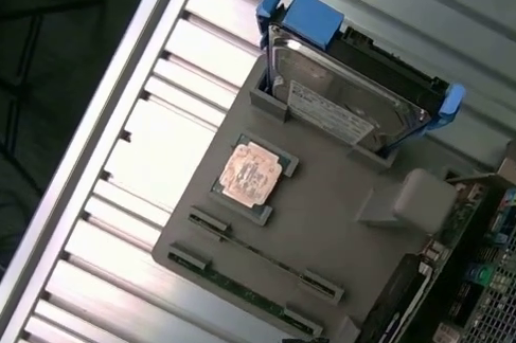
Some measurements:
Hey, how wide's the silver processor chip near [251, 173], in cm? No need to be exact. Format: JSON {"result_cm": 4}
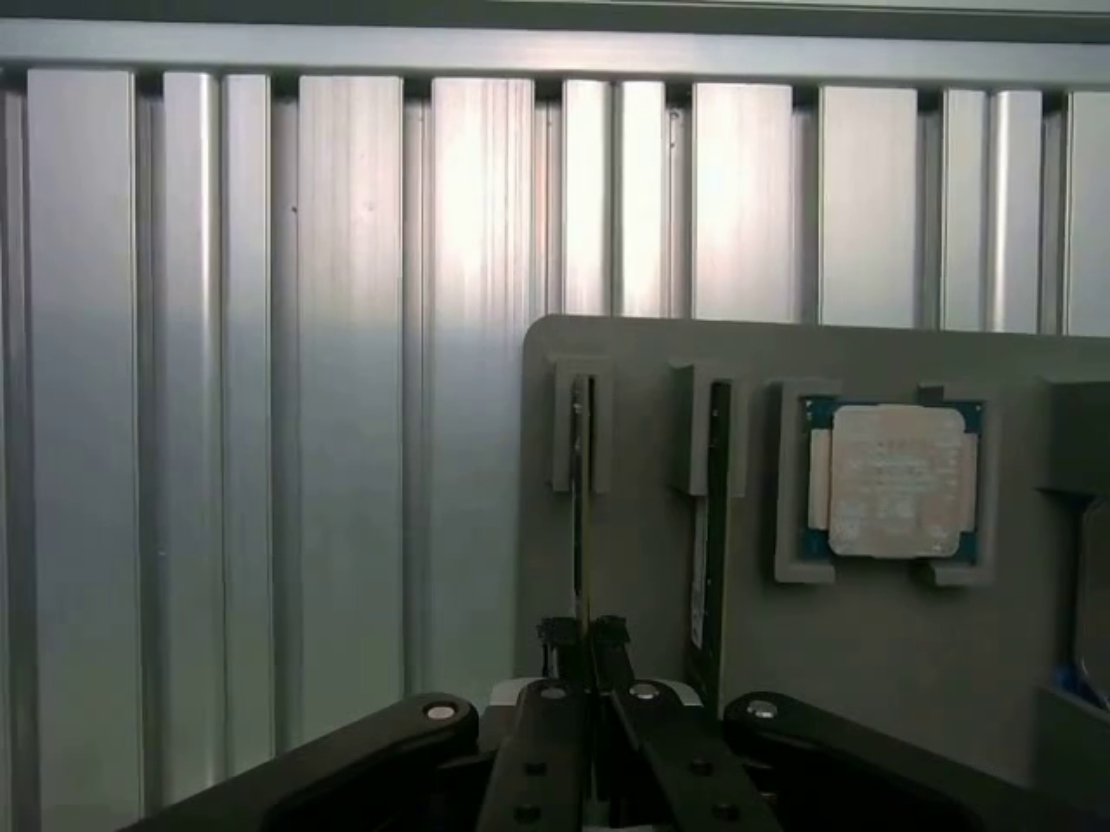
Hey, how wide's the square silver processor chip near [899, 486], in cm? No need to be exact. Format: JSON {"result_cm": 4}
